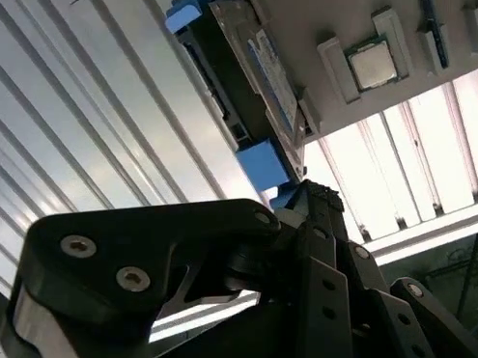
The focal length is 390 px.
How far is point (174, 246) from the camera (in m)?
0.09
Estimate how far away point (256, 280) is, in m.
0.11
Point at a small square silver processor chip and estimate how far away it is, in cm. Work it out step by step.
Pixel: (372, 62)
Opposite edges: (366, 47), (379, 85)
Apparent size = √((379 − 366)² + (85 − 47)²) = 40 px
Actual size ≈ 3.2 cm
Distance from the camera = focal length × actual size ÷ apparent size = 390 × 3.2 ÷ 40 = 31.2 cm
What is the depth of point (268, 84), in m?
0.23
